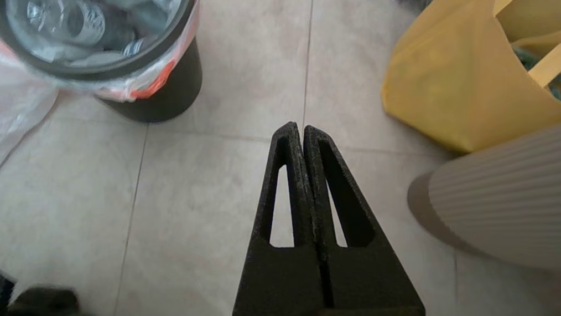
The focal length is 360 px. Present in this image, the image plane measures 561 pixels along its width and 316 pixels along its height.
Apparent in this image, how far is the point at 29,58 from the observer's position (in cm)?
41.8

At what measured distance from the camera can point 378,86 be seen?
0.735 m

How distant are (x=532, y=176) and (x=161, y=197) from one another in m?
0.569

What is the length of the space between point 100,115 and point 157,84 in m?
0.346

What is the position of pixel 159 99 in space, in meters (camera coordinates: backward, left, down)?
(-0.579, 0.201, -0.097)

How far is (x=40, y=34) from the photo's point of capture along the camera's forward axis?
1.485 ft

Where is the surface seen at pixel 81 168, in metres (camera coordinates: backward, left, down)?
(-0.659, 0.377, 0.020)

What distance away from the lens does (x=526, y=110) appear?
45.7 cm

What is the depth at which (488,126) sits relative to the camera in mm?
530

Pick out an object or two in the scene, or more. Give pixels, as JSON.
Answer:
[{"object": "bin", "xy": [161, 99]}]

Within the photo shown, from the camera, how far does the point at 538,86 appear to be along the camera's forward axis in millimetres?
424

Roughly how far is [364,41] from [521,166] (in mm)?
434

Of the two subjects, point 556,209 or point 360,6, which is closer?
point 556,209

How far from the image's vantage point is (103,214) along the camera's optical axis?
645mm

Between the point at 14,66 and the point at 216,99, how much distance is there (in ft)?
1.208

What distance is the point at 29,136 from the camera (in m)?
0.662

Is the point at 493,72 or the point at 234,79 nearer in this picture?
the point at 493,72

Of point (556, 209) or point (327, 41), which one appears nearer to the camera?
point (556, 209)
